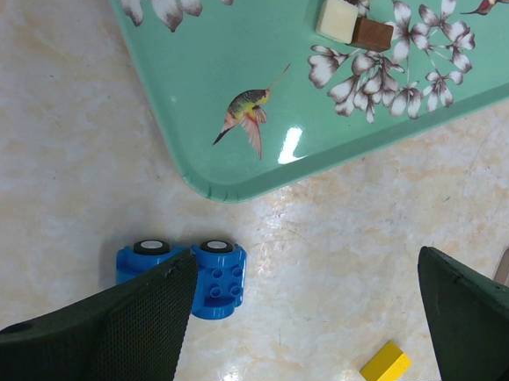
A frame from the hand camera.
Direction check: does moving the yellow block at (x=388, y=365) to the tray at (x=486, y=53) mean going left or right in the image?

Right.

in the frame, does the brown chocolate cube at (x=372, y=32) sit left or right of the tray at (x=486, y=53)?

Left.

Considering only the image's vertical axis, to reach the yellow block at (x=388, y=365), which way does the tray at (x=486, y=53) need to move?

Down.

